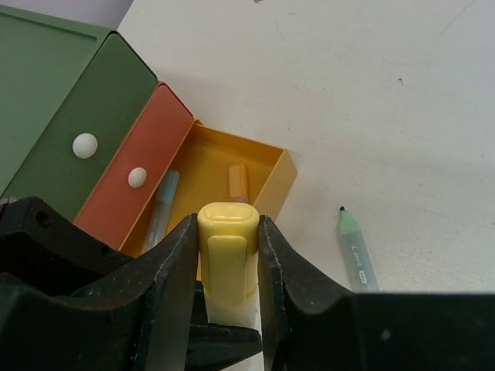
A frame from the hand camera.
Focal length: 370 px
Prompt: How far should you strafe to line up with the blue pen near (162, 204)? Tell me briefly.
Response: 9.7 centimetres left or so.

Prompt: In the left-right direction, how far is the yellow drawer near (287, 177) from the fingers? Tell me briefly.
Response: It comes to 5.3 centimetres right.

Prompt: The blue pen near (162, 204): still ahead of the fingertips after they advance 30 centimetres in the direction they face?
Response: no

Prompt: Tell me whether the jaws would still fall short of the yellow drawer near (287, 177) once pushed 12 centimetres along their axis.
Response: yes

